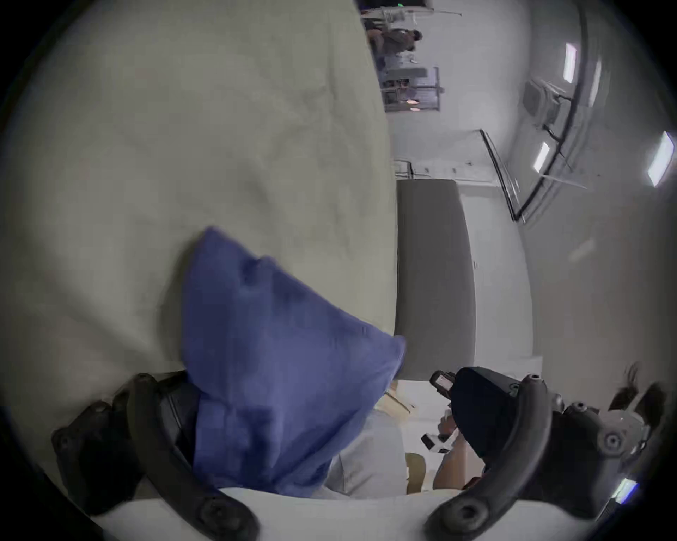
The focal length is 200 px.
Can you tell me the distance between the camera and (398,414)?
0.845m

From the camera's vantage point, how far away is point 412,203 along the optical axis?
4.540 ft

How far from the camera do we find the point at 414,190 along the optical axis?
142.1 centimetres

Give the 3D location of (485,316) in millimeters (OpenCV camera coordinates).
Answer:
(4954, 1550, 5534)

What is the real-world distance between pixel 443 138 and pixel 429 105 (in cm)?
151.2

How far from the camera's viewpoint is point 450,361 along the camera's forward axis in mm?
949

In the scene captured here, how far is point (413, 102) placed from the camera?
16.107 feet

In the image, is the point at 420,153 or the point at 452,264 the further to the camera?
the point at 420,153

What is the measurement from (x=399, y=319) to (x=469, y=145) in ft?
27.747

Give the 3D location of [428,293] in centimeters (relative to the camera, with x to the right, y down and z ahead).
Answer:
(53.7, 13.7, 112.7)

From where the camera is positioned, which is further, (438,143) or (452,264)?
(438,143)

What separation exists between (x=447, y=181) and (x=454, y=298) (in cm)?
94.7

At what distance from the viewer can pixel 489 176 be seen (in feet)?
20.100

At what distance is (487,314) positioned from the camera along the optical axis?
5.525m

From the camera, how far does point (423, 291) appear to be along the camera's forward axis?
1.141 m

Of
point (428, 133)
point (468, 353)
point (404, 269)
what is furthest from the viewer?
point (428, 133)

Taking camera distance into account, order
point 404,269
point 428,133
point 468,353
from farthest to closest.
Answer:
point 428,133
point 404,269
point 468,353

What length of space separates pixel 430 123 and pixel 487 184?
3293mm

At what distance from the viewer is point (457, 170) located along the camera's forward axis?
665.9cm

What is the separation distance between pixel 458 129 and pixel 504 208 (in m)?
3.622

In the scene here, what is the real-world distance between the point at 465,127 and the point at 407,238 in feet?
24.777

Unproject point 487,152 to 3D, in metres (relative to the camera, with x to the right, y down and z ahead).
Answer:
(6.005, -4.806, 5.725)

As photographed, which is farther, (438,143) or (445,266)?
(438,143)
